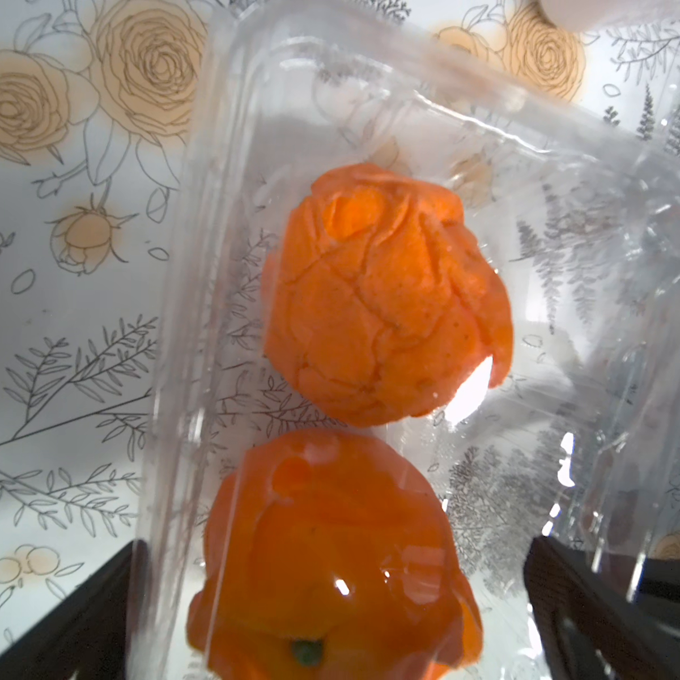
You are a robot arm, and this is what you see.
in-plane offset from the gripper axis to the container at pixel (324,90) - 4 millimetres left and 100 millimetres up.
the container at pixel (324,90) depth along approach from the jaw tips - 93 millimetres.
